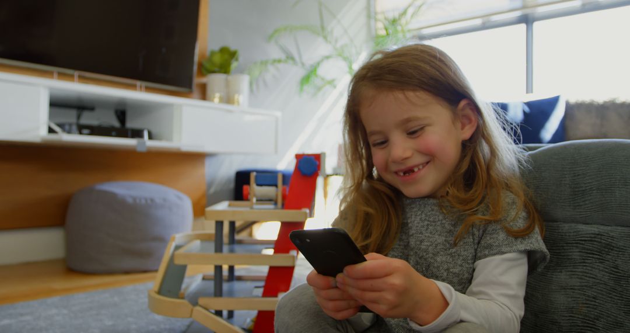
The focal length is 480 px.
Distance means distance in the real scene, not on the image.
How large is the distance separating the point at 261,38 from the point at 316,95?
601 mm

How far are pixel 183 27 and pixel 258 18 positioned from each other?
2.22 ft

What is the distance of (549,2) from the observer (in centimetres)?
309

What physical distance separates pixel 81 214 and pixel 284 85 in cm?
163

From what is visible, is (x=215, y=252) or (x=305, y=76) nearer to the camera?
(x=215, y=252)

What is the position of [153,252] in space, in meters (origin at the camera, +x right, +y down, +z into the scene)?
(-0.66, 0.35, 1.97)

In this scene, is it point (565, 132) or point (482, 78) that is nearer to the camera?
point (565, 132)

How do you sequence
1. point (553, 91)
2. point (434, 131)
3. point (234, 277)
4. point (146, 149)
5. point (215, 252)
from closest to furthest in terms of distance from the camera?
point (434, 131) < point (215, 252) < point (234, 277) < point (146, 149) < point (553, 91)

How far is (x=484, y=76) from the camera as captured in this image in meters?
3.38

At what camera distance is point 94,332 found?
1.25 metres

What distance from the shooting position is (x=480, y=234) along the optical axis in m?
0.67

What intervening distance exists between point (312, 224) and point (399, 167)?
2.42m

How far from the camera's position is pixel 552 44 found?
318cm

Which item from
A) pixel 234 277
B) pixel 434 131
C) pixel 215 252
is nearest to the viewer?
pixel 434 131

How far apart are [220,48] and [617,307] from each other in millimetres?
2459

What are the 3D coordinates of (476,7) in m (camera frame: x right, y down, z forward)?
(1.15, -1.13, 3.41)

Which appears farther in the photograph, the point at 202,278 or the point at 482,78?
the point at 482,78

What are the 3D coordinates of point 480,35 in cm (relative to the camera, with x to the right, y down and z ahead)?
(120, -95, 349)

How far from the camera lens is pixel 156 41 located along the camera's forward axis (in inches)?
93.8

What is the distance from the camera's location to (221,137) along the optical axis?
8.20ft

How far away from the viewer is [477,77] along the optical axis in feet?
11.1

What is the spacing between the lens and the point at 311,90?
11.1ft

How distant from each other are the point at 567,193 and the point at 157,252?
1672 millimetres
